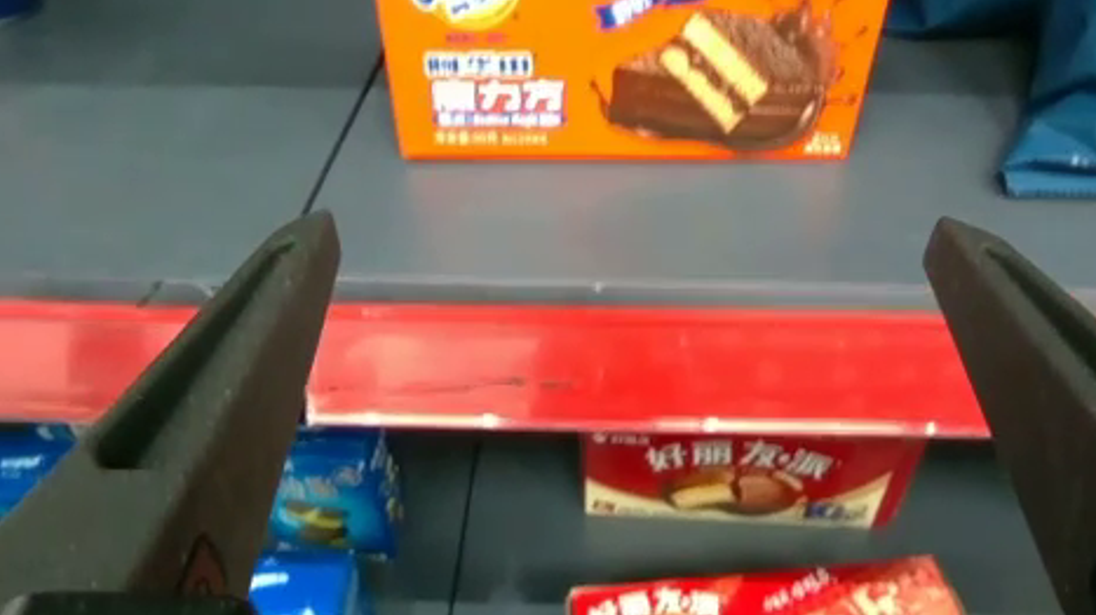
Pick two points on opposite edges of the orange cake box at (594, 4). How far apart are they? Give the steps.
Physical size ≈ 18.0 cm
Endpoints: (379, 4), (885, 4)
Size in pixels = 885 - 379 = 506 px
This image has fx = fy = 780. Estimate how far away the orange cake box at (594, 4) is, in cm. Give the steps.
Depth = focal length * physical size / size in pixels = 780 * 18.0 / 506 = 27.7 cm
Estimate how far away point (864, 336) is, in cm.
24.1
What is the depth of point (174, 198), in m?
0.288
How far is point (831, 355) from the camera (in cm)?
24.4
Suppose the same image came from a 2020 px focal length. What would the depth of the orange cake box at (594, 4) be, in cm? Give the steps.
Depth = focal length * physical size / size in pixels = 2020 * 18.0 / 506 = 71.9 cm
